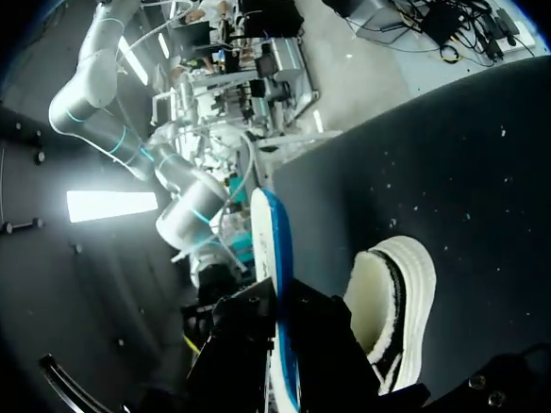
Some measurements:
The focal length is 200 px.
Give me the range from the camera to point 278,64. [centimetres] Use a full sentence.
Point 278,64 is at a depth of 144 centimetres.
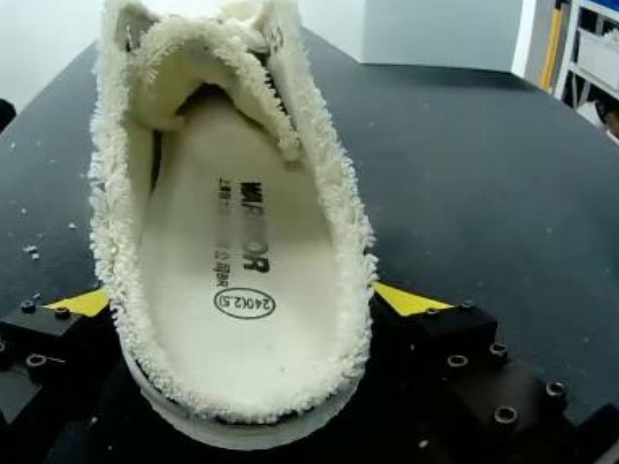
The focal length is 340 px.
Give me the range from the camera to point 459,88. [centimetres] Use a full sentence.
Point 459,88 is at a depth of 34 centimetres.
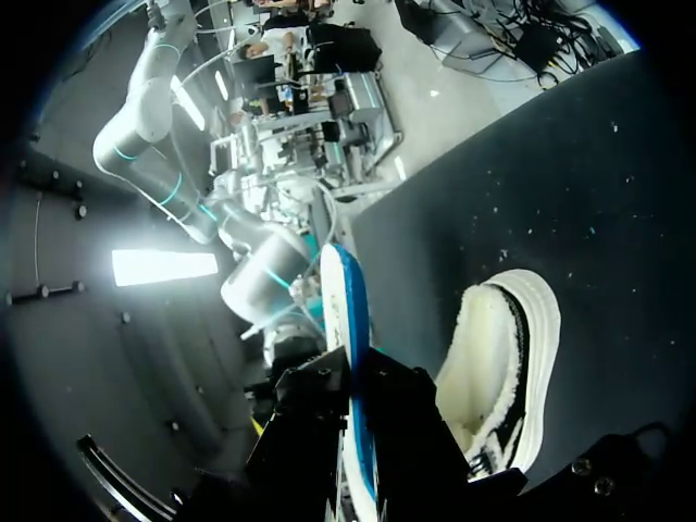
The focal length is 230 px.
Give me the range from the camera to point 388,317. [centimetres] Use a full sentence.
Point 388,317 is at a depth of 55 centimetres.
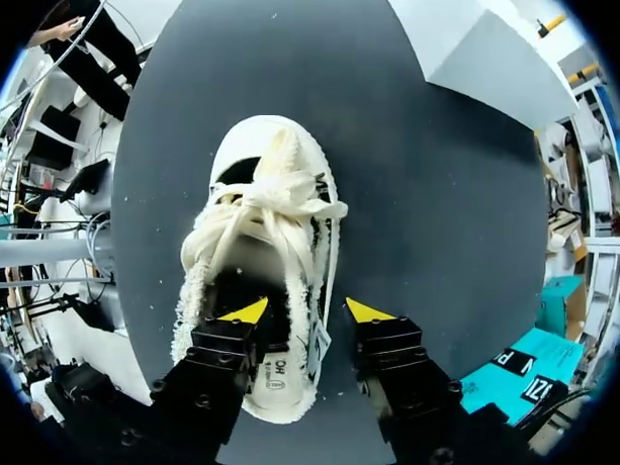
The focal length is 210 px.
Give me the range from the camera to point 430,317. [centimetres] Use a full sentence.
Point 430,317 is at a depth of 19 centimetres.
